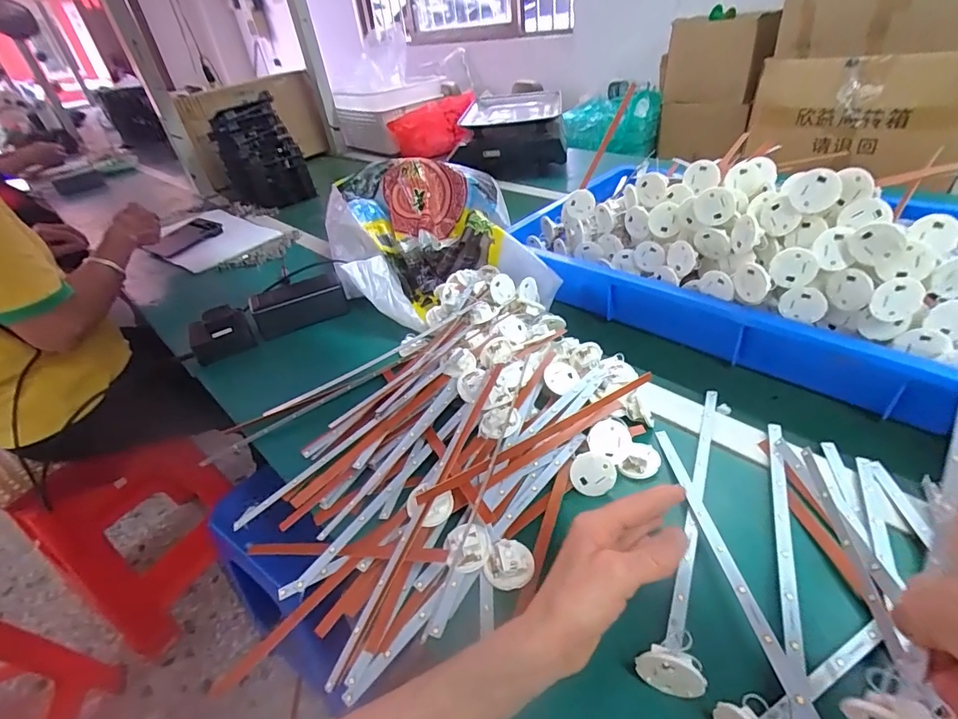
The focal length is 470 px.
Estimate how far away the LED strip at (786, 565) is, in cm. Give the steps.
Edges: (770, 424), (796, 668)
Real size ≈ 18.7 cm
Size in pixels = √((796 - 770)² + (668 - 424)²) = 245 px
Depth = focal length · real size / size in pixels = 470 · 18.7 / 245 = 35.9 cm
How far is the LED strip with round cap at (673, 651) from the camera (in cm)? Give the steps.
Edges: (708, 390), (696, 698)
Real size ≈ 24.9 cm
Size in pixels = √((708 - 696)² + (698 - 390)²) = 308 px
Depth = focal length · real size / size in pixels = 470 · 24.9 / 308 = 38.0 cm
